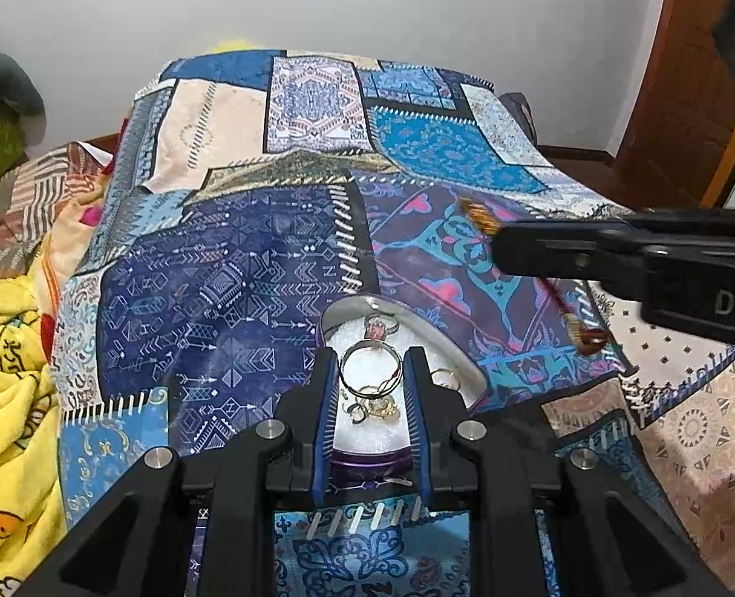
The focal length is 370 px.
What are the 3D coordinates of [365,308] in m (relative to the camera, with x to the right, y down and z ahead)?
(-0.001, 0.006, 0.216)

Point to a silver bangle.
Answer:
[371, 368]

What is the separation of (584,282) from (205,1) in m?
1.40

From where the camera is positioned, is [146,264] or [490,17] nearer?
[146,264]

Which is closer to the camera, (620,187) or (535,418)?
(535,418)

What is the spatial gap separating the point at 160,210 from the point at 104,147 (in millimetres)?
650

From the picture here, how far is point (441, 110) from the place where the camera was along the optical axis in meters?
0.63

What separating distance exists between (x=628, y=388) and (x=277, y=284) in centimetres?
27.8

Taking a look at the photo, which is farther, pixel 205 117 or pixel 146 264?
pixel 205 117

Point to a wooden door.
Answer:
(692, 57)

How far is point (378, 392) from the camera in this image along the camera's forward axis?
0.19 metres

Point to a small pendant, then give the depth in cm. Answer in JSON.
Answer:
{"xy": [377, 326], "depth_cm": 21.1}

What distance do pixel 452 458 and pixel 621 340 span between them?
0.27 m

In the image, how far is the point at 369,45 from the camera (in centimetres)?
118.2

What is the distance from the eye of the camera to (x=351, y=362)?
0.20 meters

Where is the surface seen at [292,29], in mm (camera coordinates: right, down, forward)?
(-280, -967, 1069)

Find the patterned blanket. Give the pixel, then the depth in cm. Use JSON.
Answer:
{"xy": [226, 264], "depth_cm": 23.9}

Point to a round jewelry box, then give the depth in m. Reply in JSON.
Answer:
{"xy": [449, 344], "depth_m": 0.202}

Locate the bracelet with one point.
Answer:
[575, 326]

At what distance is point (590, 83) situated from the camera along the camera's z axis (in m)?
1.46

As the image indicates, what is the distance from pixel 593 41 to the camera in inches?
49.73

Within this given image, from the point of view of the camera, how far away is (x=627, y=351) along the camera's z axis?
10.03 inches

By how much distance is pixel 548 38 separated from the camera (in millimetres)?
1247
